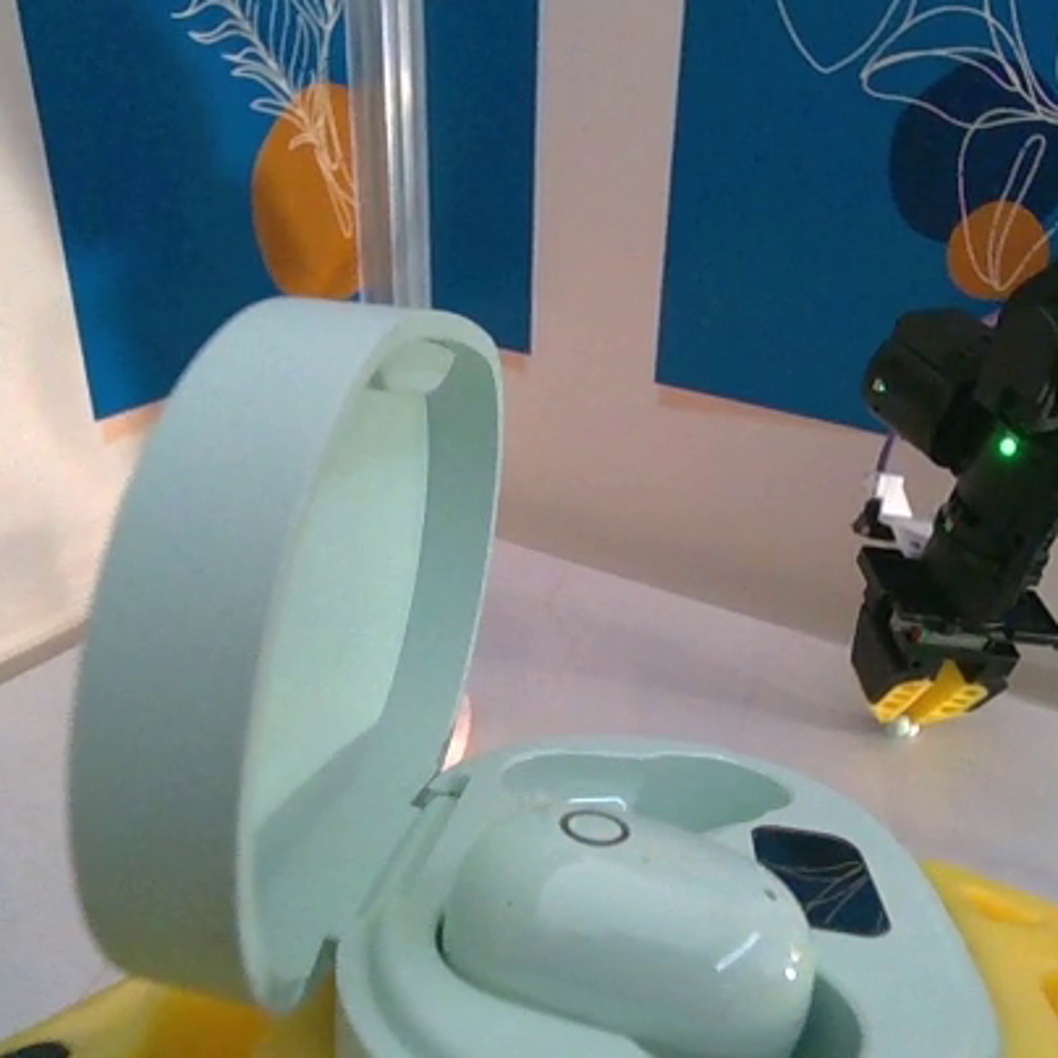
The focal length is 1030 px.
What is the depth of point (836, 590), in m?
0.781
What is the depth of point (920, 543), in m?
0.580
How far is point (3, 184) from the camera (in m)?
0.554
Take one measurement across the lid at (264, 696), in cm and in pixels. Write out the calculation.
True size: about 5.2 cm
Edge pixels: (192, 986), (362, 305)
Size in the image = sqrt((362 - 192)^2 + (986 - 305)^2) = 702 px
